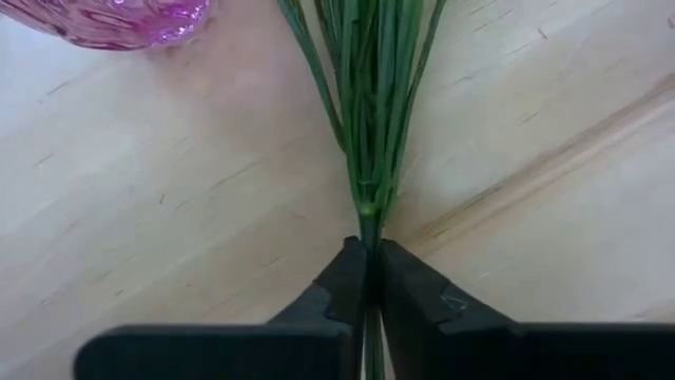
the spot at pixel column 305, row 309 observed depth (centimetres)	6.3
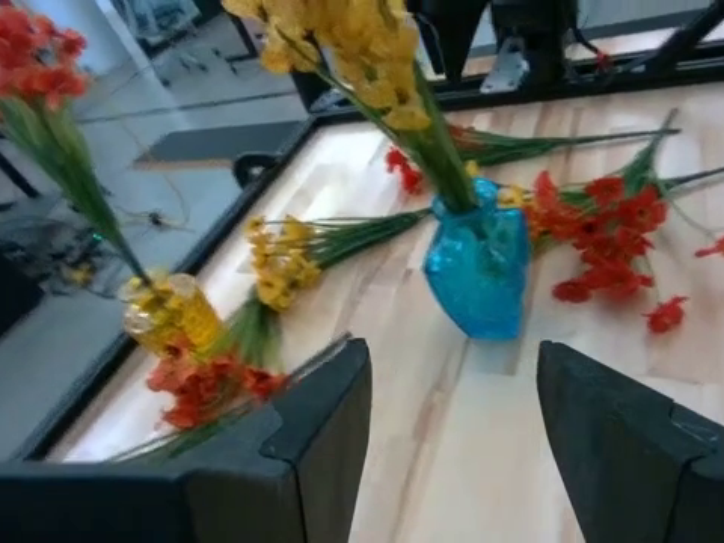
the spot at pixel column 115, row 183 observed depth (centimetres)	350.3
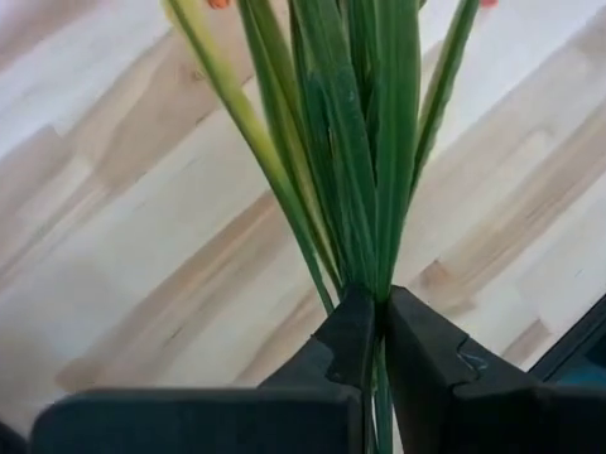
the spot at pixel column 451, row 262 observed depth (centimetres)	22.3
